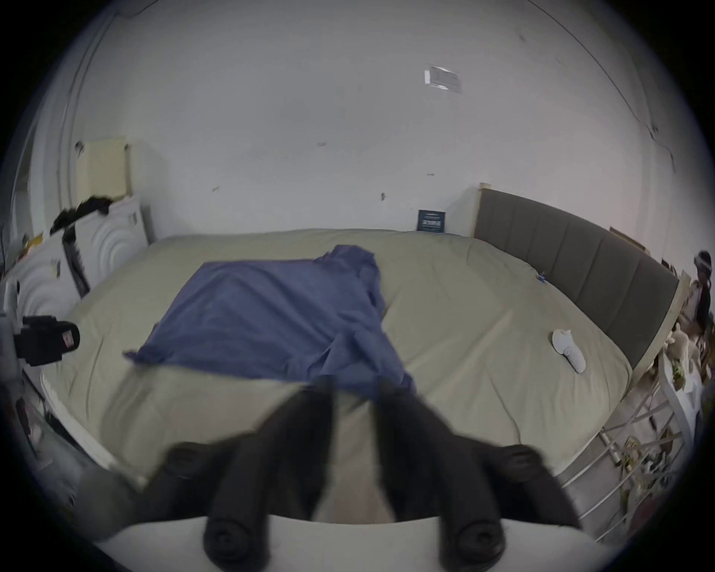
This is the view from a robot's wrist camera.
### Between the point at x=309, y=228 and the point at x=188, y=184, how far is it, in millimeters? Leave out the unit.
864

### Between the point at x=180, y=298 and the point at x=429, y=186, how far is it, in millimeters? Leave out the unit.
1262

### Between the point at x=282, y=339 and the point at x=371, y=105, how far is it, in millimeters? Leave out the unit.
1171

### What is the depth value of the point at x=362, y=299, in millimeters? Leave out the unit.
470

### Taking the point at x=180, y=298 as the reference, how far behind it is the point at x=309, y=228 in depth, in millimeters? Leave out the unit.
636

